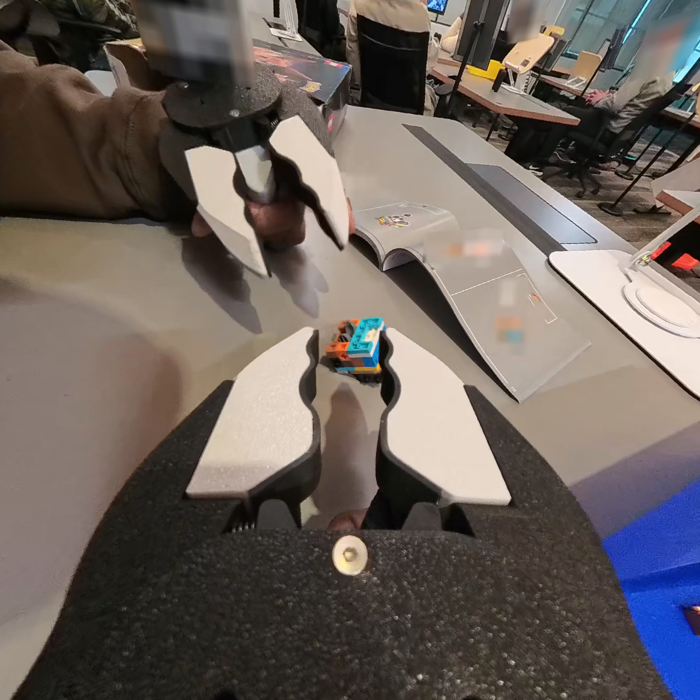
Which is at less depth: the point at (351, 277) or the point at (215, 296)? point at (215, 296)
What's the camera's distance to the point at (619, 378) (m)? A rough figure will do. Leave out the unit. 0.26
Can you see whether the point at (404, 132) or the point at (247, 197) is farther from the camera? point at (404, 132)
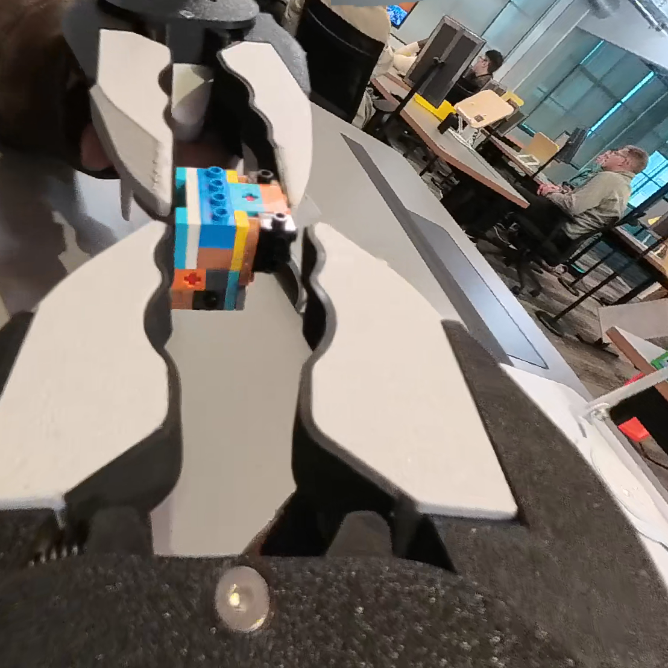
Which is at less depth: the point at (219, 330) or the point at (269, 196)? point at (269, 196)
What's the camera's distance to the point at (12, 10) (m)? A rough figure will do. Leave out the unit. 0.23
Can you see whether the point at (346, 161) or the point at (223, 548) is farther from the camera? point at (346, 161)
